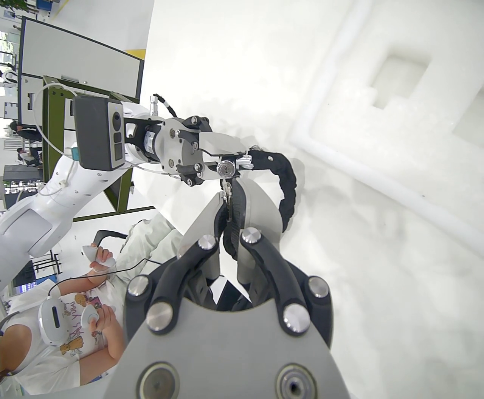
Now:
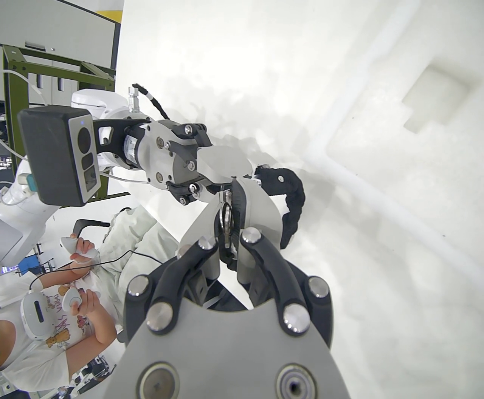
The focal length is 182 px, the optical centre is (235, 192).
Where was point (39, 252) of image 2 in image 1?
[58, 272]
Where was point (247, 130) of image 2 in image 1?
[247, 130]
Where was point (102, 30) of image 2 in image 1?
[129, 66]
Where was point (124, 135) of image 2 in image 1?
[145, 132]
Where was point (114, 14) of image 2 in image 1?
[139, 53]
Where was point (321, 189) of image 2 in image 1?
[313, 174]
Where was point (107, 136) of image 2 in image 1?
[132, 133]
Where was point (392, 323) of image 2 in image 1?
[396, 305]
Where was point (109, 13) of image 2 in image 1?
[135, 52]
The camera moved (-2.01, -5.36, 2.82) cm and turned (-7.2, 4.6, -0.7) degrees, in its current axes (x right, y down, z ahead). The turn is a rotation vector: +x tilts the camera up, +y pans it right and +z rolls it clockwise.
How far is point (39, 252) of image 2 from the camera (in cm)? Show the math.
In image 1: (58, 272)
Lens distortion: too large to triangulate
Depth by eye ~ 409.8 cm
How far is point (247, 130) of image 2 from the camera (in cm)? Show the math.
In image 1: (247, 130)
Lens distortion: small
Without the rotation = (247, 130) rotated by (7.2, -4.6, 0.7) degrees = (234, 103)
Parallax in y = 103 - 130 = -27 px
Pixels from centre = 103 - 192 = -89 px
Depth = (focal length * move down - pixels from centre * move ahead) / parallax = (182 * (-5.36) - (-89) * 2.82) / (-27) = (-975.52 - (-250.98)) / (-27) = -724.54 / (-27) = 26.8 cm
